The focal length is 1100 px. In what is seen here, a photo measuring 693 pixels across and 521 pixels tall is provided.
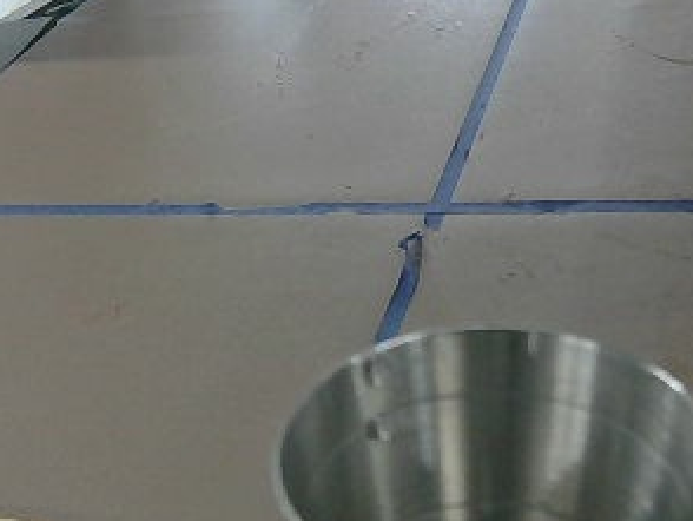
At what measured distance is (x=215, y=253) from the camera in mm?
589

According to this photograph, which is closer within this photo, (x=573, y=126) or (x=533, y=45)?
(x=573, y=126)

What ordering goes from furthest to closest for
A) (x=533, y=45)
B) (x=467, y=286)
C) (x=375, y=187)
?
(x=533, y=45) → (x=375, y=187) → (x=467, y=286)

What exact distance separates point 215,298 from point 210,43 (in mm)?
333

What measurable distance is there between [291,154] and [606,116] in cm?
18.9

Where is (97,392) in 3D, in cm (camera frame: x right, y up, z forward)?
(-11.4, -6.0, 51.4)

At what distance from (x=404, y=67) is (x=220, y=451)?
1.147ft

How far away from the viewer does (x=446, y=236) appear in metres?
0.56

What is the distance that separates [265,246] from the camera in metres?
0.58

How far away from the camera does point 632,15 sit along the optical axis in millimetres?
722

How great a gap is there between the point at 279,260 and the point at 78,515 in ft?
0.57

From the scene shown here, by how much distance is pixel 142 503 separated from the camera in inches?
17.69

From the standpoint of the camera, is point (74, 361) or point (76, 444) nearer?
point (76, 444)

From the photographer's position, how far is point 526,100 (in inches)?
25.86

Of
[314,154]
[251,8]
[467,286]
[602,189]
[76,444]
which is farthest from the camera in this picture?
[251,8]

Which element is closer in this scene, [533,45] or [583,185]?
[583,185]

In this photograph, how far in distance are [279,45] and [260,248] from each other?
0.27 meters

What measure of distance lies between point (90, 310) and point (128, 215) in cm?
8.8

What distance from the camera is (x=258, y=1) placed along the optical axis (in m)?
0.88

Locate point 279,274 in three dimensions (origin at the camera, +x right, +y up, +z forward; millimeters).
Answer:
(-34, -7, 559)

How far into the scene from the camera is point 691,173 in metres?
0.56

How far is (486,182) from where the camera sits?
1.933ft

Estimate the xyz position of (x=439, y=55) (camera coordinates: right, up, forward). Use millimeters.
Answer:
(63, 138, 731)
